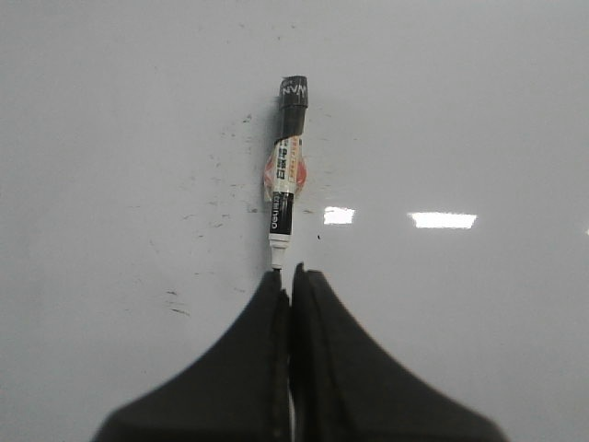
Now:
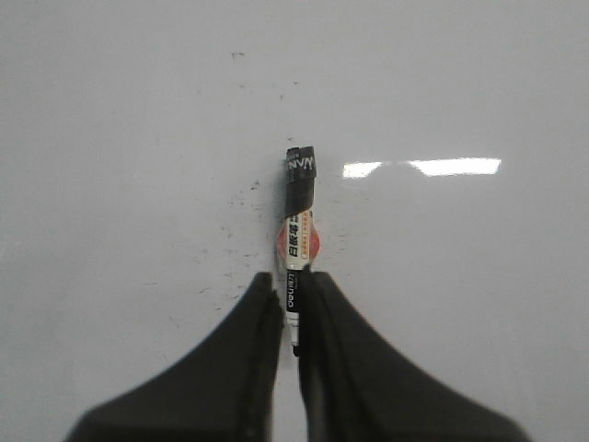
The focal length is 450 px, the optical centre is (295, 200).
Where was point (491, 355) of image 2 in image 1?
[468, 298]
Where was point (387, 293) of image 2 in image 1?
[369, 230]
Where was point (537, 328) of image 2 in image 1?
[512, 273]
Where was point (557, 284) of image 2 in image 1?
[532, 231]
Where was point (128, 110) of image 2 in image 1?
[130, 39]
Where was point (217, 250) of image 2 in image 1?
[205, 178]
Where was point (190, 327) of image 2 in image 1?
[170, 253]
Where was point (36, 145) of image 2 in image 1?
[36, 65]
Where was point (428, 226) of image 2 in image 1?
[411, 168]
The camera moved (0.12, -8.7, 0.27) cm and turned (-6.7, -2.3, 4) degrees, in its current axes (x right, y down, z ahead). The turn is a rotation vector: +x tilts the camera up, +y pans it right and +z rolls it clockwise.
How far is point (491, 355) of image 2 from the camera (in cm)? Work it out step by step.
In image 1: (468, 298)
Lens distortion: small
Without the rotation = (468, 298) rotated by (6.7, 2.3, -4) degrees = (491, 232)
Shift in y = 232 - 355 = -123 px
Pixels from centre = 232 - 200 = 32 px
Depth = (focal length * move down - pixels from centre * move ahead) / shift = (450 * (-8.7) - 32 * 0.27) / (-123) = (-3915 - 8.64) / (-123) = -3923.64 / (-123) = 31.9 cm
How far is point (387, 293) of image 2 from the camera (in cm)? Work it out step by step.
In image 1: (369, 230)
Lens distortion: small
Without the rotation = (369, 230) rotated by (6.7, 2.3, -4) degrees = (388, 171)
Shift in y = 171 - 293 = -122 px
Pixels from centre = 171 - 200 = -29 px
Depth = (focal length * move down - pixels from centre * move ahead) / shift = (450 * (-8.7) - (-29) * 0.27) / (-122) = (-3915 - (-7.83)) / (-122) = -3907.17 / (-122) = 32.0 cm
